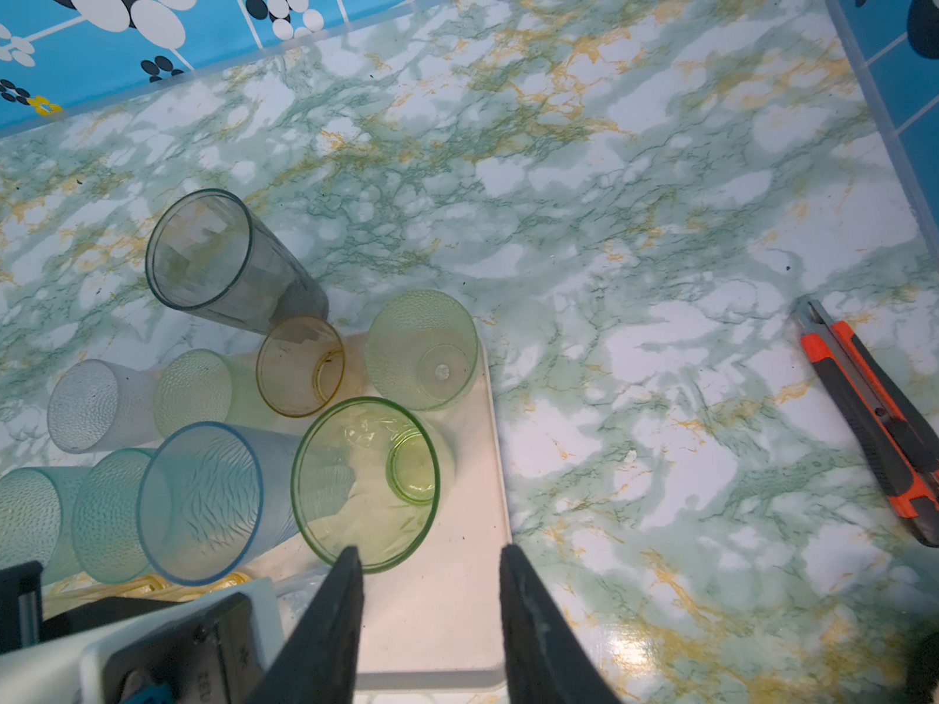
Prompt: How far forward along the approach axis does the orange-and-black utility knife at x=857, y=379 sit relative to the gripper's fingertips?
(a) 38.8 centimeters (b) 85.0 centimeters (c) 17.7 centimeters
Response: (c) 17.7 centimeters

Prompt: Please say whether the orange-and-black utility knife at x=857, y=379 lies to the right of the robot's hand.
(a) Yes (b) No
Response: (a) Yes

